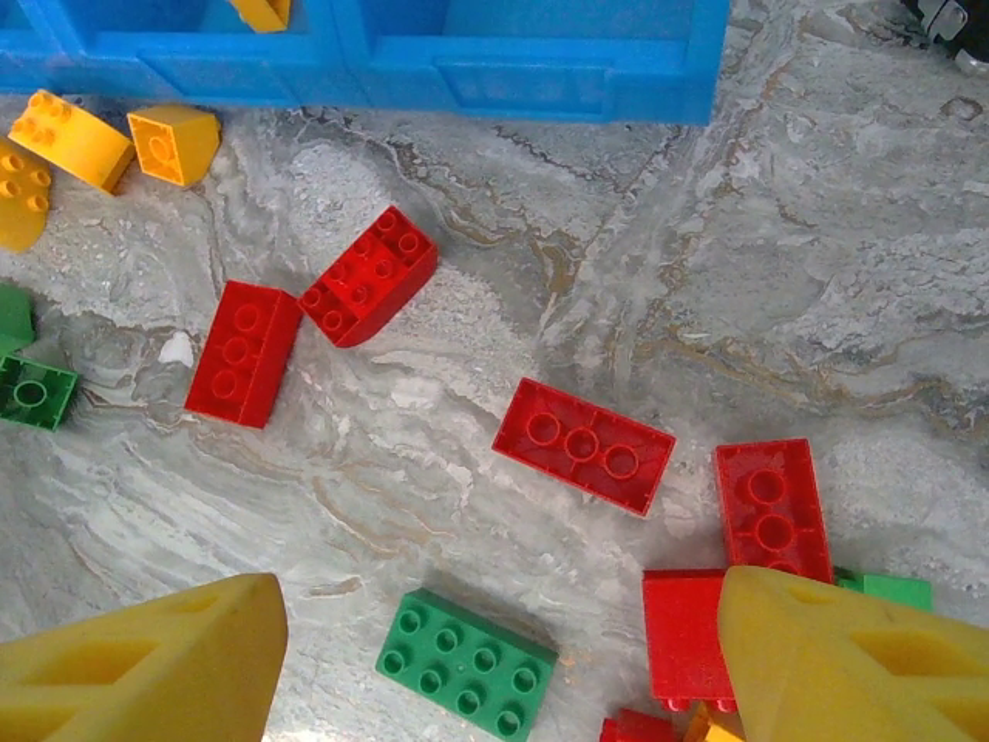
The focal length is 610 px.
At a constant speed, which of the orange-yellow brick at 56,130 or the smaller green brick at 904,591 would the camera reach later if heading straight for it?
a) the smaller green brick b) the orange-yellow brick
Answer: b)
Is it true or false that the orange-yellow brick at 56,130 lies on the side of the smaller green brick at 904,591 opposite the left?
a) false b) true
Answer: a)
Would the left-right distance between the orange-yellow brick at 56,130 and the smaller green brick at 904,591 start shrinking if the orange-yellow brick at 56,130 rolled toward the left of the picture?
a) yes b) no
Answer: b)
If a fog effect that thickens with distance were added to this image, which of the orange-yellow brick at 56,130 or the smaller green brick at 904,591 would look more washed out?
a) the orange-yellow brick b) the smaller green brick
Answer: a)
